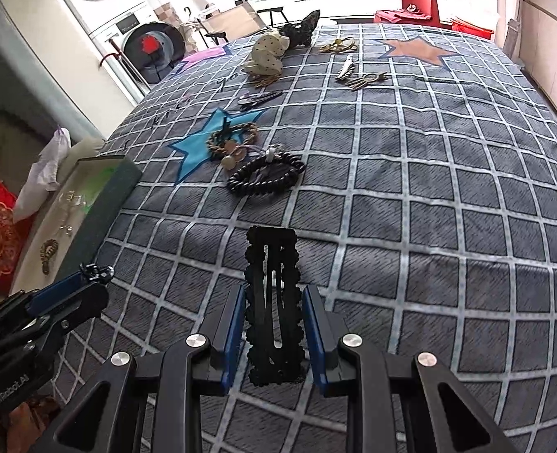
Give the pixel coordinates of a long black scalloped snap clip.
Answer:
(273, 302)

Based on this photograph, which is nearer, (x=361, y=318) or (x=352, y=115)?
(x=361, y=318)

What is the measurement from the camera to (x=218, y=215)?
21.0cm

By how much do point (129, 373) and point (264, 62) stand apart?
373 millimetres

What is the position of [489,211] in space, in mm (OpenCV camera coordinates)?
(158, -12, 141)

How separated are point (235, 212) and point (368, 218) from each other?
10.5 cm

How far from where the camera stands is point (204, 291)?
0.585 ft

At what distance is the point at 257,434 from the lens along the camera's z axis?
0.115 m

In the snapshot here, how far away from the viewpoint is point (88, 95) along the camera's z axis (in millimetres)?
819

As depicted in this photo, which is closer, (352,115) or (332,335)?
(332,335)

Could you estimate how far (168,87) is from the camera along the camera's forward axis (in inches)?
17.81

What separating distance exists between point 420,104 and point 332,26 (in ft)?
1.159

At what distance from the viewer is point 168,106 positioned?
1.258ft

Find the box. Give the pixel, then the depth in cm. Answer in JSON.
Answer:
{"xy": [110, 199], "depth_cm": 25.0}

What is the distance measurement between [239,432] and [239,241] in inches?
5.38

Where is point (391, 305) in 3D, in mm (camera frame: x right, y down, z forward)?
(68, 47, 136)

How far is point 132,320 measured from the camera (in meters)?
0.182

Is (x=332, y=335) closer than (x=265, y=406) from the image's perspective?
Yes

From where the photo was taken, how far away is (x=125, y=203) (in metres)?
0.269
